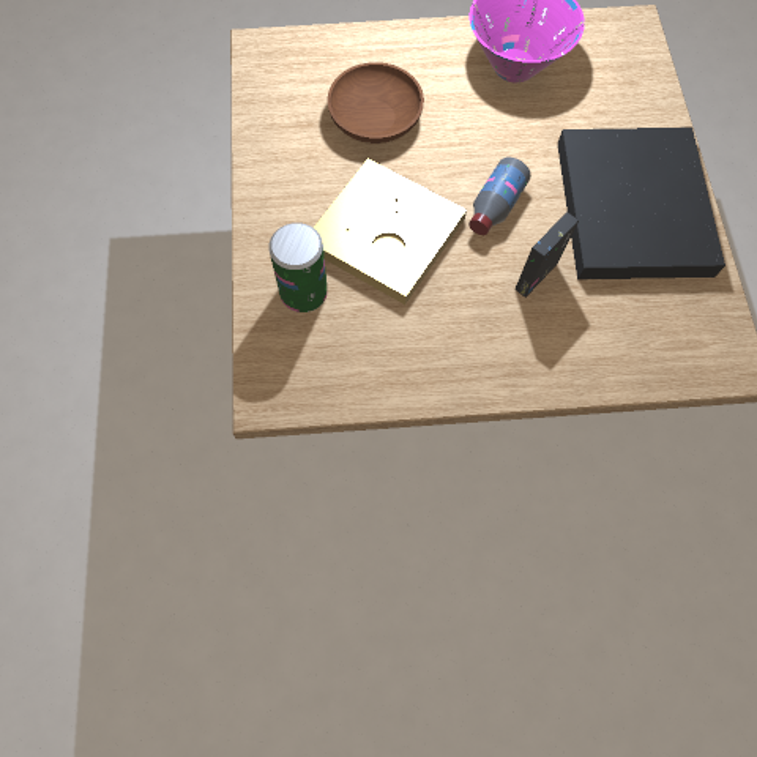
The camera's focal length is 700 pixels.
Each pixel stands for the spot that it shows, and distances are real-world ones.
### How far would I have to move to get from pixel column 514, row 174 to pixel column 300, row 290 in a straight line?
347 mm

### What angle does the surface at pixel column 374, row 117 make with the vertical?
90 degrees

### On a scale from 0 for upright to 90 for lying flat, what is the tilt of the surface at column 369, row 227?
89 degrees

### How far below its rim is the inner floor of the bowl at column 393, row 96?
36 mm

